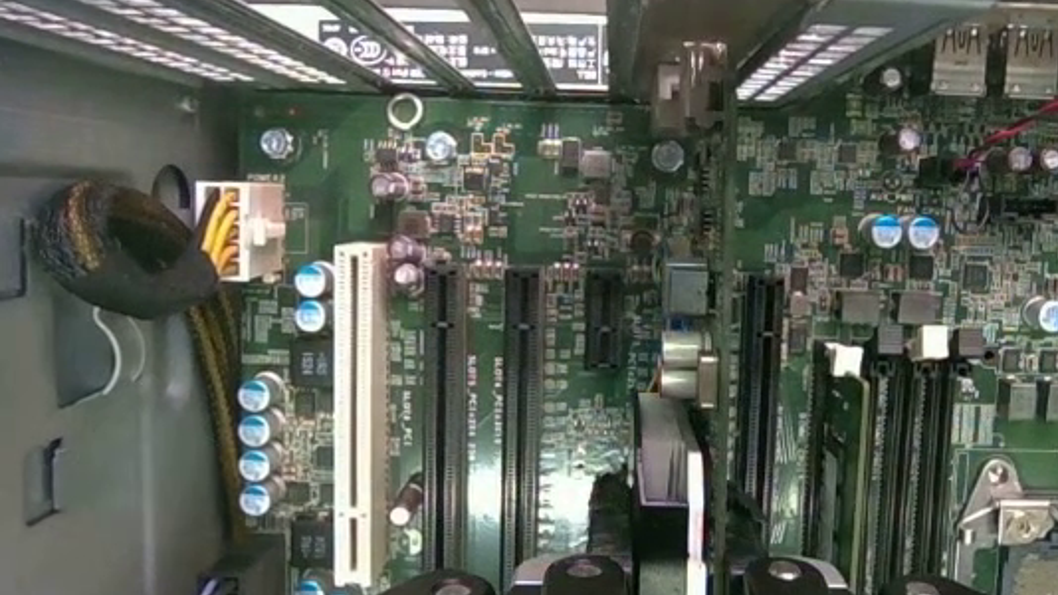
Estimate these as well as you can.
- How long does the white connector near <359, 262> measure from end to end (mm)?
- 86 mm.
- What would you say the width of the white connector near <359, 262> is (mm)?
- The white connector near <359, 262>: about 13 mm.
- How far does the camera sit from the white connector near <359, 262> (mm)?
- It's roughly 191 mm from the lens.
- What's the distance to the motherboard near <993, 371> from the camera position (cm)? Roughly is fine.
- It's 21 cm away.
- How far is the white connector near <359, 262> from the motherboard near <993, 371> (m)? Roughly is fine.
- roughly 0.17 m
